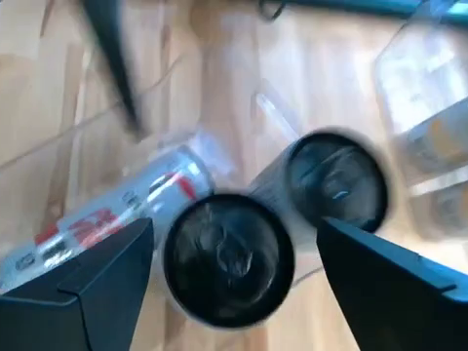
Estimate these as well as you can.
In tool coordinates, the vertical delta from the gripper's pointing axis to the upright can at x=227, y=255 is 1.9 centimetres down.
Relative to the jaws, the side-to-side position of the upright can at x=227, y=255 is 0.3 centimetres to the left.
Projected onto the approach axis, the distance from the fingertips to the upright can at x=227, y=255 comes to 1.2 centimetres.
